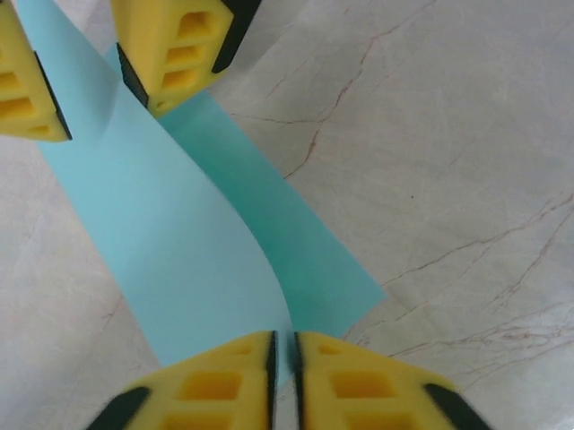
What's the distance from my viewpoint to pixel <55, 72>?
That's 15.7 cm.

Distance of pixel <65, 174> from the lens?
Looks like 18.8 cm.

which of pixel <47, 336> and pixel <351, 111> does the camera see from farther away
That would be pixel <47, 336>.

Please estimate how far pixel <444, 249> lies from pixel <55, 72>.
About 17.8 cm.

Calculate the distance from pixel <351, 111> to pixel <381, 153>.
About 2.1 cm apart.

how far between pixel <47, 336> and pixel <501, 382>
Best guess: 21.2 cm.

